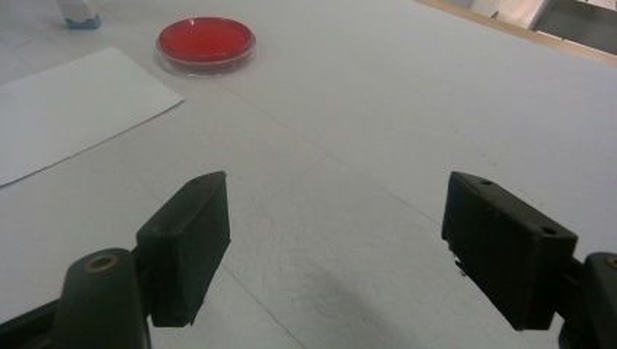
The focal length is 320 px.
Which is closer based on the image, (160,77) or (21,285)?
(21,285)

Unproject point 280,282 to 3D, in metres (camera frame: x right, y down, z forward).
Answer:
(-0.012, 0.047, 0.138)

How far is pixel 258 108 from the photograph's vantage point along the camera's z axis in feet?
0.728

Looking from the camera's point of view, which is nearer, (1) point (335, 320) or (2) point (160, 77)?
(1) point (335, 320)

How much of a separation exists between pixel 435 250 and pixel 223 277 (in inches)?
3.97

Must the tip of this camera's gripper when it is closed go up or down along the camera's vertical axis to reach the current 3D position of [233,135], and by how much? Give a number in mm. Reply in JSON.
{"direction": "up", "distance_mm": 33}

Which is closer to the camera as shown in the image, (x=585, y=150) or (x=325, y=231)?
(x=325, y=231)

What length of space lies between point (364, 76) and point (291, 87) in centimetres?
6.5

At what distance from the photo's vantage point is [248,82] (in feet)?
0.795

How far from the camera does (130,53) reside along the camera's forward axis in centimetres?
25.9

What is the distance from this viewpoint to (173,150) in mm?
188

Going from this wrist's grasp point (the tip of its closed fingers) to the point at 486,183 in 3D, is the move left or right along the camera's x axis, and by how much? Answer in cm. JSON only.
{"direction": "right", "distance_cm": 4.2}

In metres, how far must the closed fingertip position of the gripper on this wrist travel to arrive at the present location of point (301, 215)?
0.053

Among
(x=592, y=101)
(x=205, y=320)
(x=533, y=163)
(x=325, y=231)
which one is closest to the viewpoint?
(x=205, y=320)

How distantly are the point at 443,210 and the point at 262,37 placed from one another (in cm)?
22.5

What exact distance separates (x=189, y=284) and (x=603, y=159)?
26.7 centimetres

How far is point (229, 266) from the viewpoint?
141 mm

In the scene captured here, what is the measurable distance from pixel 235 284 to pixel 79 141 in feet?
0.439

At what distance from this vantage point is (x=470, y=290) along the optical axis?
0.141 meters

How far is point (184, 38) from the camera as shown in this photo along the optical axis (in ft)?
0.844

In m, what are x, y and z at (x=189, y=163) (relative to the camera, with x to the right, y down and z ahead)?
(-0.067, -0.007, 0.182)

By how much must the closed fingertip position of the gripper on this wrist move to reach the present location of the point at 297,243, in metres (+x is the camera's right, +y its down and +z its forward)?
(-0.014, 0.025, 0.039)

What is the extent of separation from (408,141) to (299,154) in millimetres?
74

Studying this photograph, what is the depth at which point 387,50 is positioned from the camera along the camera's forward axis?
0.298 meters

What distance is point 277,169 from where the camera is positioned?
0.603ft

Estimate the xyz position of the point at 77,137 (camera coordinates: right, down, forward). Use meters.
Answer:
(-0.138, -0.023, 0.189)

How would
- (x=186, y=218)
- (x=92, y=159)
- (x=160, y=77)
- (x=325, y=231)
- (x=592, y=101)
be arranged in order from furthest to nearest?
1. (x=592, y=101)
2. (x=160, y=77)
3. (x=92, y=159)
4. (x=325, y=231)
5. (x=186, y=218)
